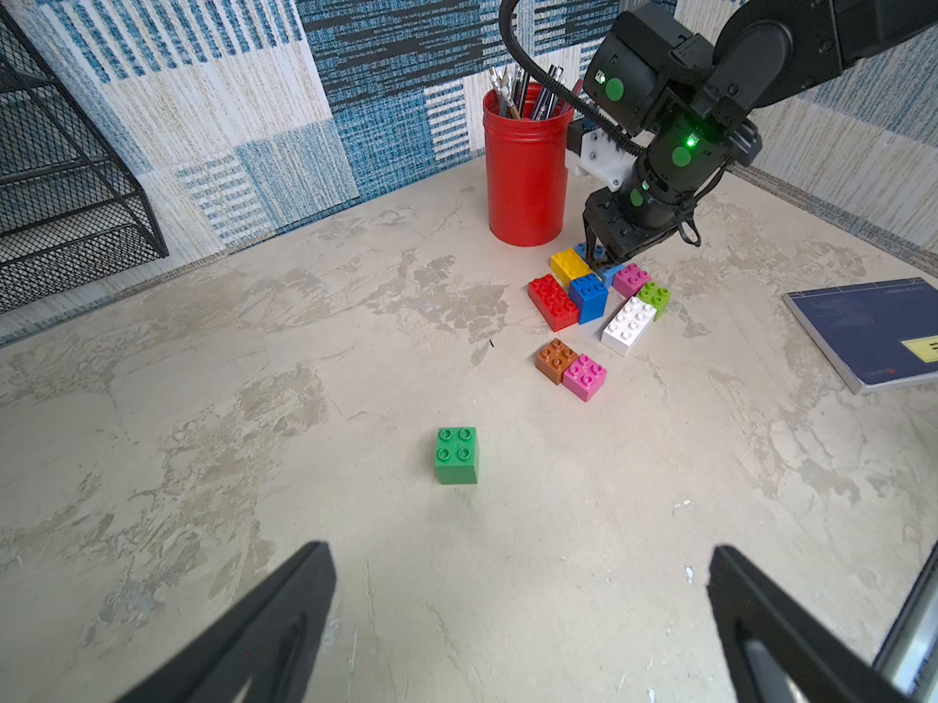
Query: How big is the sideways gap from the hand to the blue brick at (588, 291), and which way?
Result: right by 6.5 centimeters
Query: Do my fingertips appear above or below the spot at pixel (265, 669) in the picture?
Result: above
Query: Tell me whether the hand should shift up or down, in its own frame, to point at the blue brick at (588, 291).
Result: down
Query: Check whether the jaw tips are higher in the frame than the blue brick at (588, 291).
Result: no
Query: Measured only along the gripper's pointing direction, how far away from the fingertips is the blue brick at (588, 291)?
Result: 33.6 centimeters
